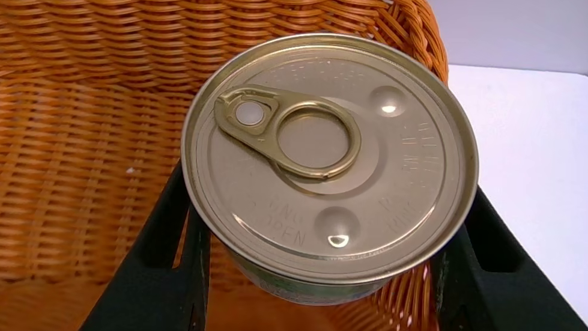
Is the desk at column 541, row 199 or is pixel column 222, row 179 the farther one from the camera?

Probably the desk at column 541, row 199.

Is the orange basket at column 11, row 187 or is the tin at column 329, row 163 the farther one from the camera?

Probably the orange basket.

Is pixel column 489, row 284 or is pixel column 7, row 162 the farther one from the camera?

Probably pixel column 7, row 162.

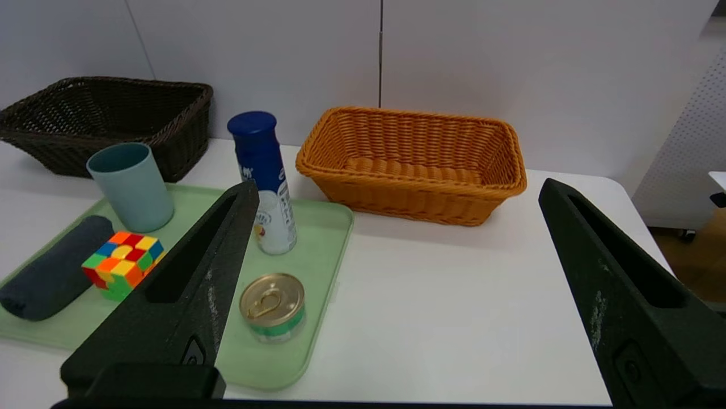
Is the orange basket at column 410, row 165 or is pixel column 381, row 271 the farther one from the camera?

Probably the orange basket at column 410, row 165.

